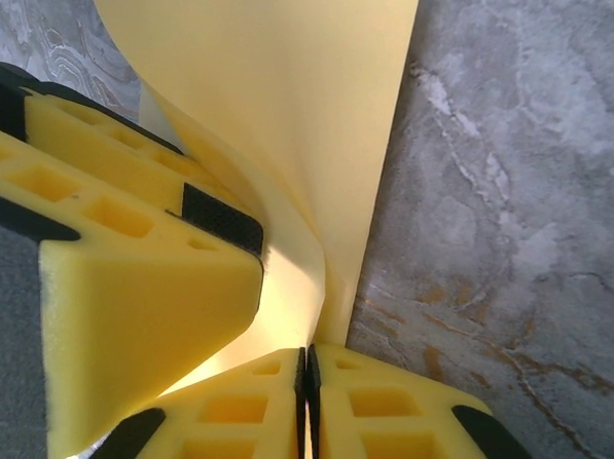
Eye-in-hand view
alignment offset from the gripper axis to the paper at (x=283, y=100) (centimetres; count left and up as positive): [0.6, 5.6]
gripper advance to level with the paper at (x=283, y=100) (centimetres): 2.4
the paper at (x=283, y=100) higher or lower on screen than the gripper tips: higher
